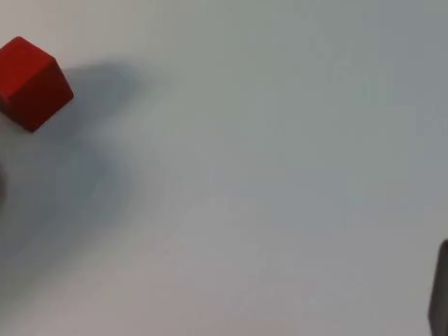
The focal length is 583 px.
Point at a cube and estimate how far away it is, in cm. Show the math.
Location: (24, 82)
Edges: (0, 49), (50, 117)
Apparent span = sqrt((50 - 0)^2 + (117 - 49)^2) = 84 px
Actual span: about 6.8 cm
Depth = focal length * actual span / apparent span = 583 * 6.8 / 84 = 47.2 cm
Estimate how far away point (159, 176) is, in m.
0.459
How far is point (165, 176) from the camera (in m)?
0.458
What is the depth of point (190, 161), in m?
0.464
